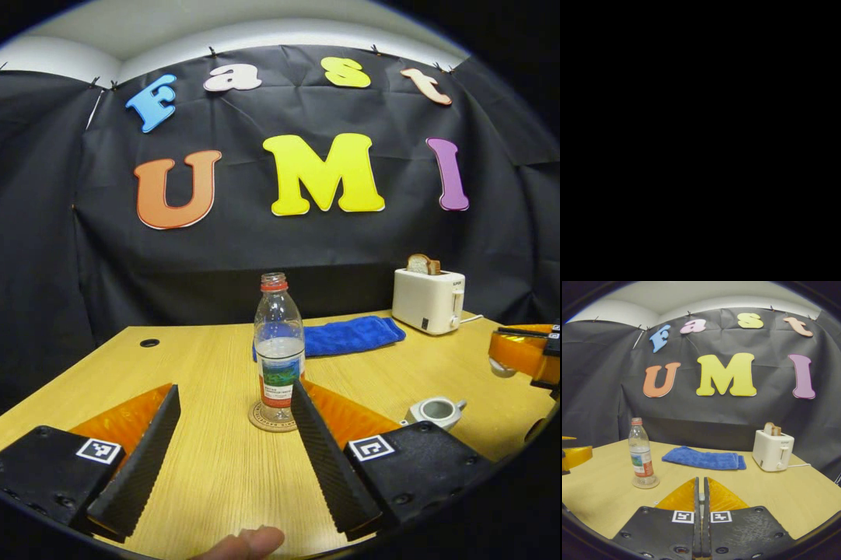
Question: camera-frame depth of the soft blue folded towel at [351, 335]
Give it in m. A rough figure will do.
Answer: 0.51

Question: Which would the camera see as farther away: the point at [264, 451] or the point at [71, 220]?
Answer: point at [71, 220]

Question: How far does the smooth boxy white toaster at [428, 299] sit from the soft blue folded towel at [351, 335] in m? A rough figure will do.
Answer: 0.22

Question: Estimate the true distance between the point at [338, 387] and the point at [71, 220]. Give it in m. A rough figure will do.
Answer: 0.92

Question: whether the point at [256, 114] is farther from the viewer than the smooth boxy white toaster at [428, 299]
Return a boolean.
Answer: True

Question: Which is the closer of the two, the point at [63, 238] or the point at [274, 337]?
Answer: point at [274, 337]

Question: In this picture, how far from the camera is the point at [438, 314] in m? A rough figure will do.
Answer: 0.49

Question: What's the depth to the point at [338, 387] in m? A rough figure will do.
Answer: 0.35

